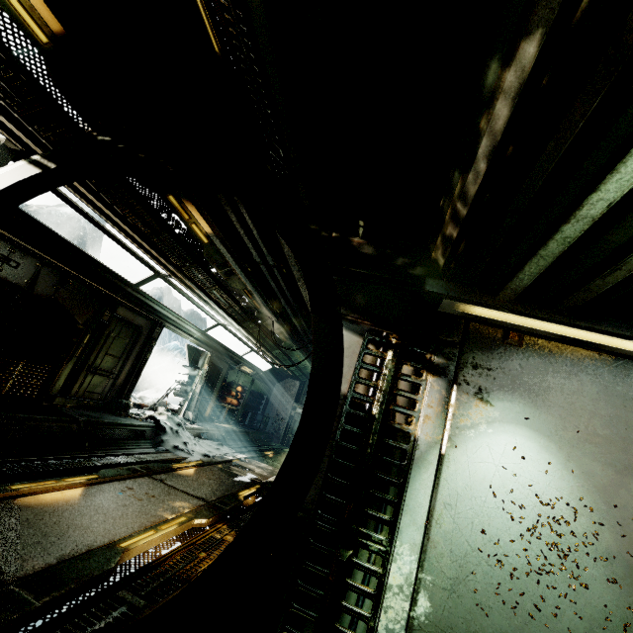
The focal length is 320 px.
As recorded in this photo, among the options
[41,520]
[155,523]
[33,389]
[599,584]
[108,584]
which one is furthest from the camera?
[33,389]

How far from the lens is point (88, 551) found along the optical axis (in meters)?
3.31

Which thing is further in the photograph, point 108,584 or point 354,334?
point 108,584

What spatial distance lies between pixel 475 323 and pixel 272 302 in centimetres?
665

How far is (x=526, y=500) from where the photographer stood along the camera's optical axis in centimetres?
210

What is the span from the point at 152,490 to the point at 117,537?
75.2 inches

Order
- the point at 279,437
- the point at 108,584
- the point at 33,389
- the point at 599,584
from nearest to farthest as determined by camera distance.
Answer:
the point at 599,584
the point at 108,584
the point at 33,389
the point at 279,437

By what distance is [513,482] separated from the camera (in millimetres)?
2150

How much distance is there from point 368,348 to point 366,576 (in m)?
1.54

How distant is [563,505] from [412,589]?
112 cm

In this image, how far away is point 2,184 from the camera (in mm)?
4020

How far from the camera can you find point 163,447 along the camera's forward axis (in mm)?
8539

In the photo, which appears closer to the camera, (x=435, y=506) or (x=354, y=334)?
(x=435, y=506)

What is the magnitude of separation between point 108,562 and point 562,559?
3.92m

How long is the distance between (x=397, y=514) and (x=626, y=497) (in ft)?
4.79

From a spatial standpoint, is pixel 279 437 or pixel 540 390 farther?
pixel 279 437

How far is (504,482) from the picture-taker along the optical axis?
216 cm

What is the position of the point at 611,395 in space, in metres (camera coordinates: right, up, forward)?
(2.10, -0.56, 2.25)

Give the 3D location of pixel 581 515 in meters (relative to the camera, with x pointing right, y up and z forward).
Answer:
(1.70, -1.28, 2.04)

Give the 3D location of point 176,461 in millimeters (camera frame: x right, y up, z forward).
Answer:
(-3505, -3629, 7926)

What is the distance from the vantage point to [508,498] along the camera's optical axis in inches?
83.5

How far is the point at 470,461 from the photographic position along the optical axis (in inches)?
87.8

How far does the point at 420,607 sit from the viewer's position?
1.99 meters
